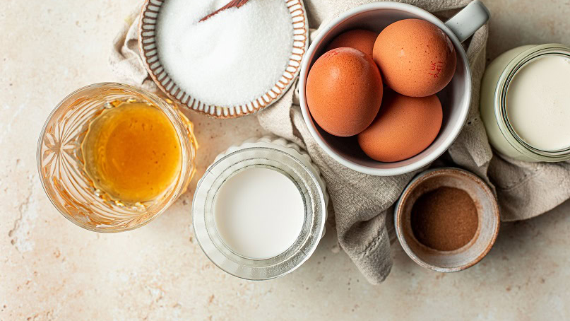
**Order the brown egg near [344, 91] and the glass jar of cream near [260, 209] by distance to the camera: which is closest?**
The brown egg is the nearer one.

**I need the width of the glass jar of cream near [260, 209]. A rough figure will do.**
I'd estimate 9 cm.

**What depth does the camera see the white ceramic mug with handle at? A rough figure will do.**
I'd say 40 cm.

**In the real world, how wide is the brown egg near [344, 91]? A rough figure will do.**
I'd put it at 4 cm.

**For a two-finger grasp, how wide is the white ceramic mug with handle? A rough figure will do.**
Looks like 10 cm.

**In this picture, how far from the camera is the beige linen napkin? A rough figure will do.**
I'd estimate 43 cm.

